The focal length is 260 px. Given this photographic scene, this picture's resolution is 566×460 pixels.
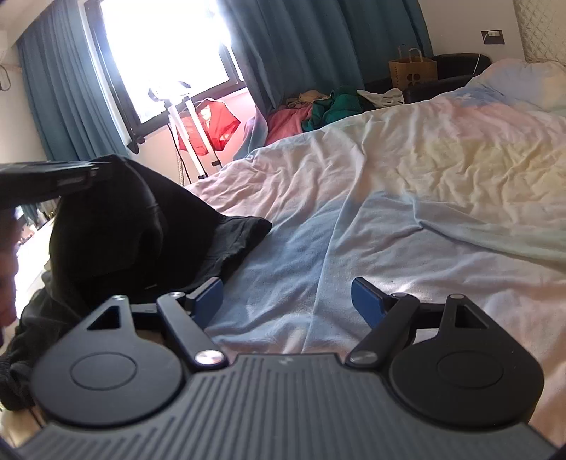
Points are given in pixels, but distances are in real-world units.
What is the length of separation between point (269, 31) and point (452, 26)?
1233 mm

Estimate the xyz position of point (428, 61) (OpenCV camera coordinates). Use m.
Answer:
(0.899, -1.012, 1.288)

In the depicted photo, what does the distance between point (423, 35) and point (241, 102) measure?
1465 millimetres

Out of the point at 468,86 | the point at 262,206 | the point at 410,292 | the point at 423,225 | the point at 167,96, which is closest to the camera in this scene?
the point at 410,292

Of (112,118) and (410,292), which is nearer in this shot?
(410,292)

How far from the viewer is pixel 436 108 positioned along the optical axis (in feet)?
2.073

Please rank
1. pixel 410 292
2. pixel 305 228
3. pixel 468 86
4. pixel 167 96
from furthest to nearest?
pixel 167 96
pixel 468 86
pixel 305 228
pixel 410 292

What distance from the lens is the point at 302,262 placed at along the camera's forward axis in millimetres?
321

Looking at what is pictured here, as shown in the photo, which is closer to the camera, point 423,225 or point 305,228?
point 423,225

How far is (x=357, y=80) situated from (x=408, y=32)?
2.063 ft

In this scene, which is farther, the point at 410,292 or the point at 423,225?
the point at 423,225

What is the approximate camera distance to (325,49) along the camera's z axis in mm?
1447

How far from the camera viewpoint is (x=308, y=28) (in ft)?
4.537

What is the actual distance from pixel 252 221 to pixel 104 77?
2027 millimetres

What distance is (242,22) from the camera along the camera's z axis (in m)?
1.250

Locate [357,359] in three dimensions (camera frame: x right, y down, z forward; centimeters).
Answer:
(1.7, 3.4, 5.7)

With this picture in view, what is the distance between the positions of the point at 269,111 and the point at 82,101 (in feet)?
4.657

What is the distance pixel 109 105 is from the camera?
147.1 cm

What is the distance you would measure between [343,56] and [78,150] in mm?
2062

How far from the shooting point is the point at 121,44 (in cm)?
138.8

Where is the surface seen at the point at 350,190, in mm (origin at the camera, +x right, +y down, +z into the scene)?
(98, -47, 406)

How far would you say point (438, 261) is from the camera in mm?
246

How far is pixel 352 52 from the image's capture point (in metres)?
1.438
